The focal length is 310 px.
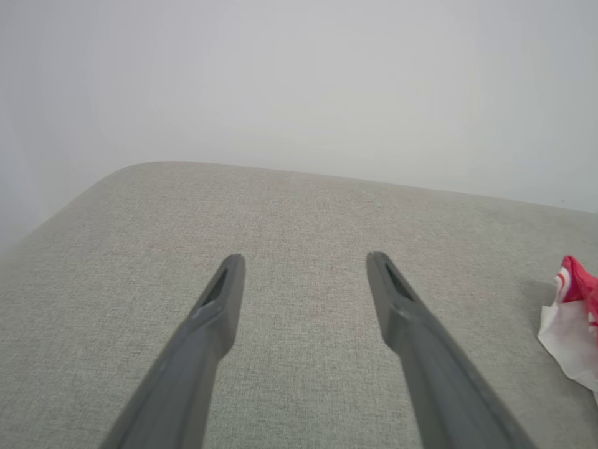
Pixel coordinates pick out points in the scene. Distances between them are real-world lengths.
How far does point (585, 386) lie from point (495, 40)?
1.859ft

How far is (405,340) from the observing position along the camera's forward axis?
72 mm

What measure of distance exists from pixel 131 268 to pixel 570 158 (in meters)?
0.867

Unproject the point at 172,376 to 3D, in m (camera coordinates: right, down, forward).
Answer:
(-0.025, 0.030, 0.061)

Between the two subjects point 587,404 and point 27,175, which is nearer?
point 587,404

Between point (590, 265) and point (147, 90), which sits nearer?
point (590, 265)

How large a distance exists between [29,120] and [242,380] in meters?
0.766

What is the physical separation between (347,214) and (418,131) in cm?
36.0

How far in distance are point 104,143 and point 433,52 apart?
69.5 cm

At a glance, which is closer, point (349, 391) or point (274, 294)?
point (349, 391)

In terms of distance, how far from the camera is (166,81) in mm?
584

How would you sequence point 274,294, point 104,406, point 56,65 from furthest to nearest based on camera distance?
point 56,65 → point 274,294 → point 104,406

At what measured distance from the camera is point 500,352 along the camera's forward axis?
23.0 cm

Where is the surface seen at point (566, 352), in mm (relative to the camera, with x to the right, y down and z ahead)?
(210, 101, 229)

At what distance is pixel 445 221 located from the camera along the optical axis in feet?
1.206

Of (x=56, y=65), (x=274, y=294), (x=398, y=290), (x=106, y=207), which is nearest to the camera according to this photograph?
(x=398, y=290)

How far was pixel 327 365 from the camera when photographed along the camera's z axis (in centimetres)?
21.6

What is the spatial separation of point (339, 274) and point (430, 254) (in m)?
0.104

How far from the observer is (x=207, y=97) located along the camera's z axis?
0.597m

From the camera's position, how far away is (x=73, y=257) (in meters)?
0.290

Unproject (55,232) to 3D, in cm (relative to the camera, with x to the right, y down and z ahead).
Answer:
(-25.8, 0.9, 32.4)

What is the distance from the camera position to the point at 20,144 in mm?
673

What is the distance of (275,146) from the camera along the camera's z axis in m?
0.643
